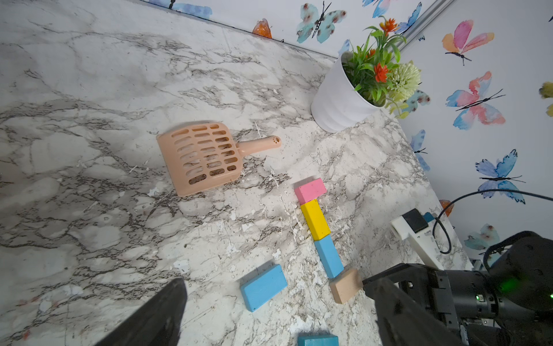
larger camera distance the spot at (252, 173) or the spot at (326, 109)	The spot at (326, 109)
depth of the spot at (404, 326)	7.3 centimetres
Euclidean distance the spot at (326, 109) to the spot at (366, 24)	39.6 centimetres
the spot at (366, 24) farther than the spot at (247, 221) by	31.3 centimetres
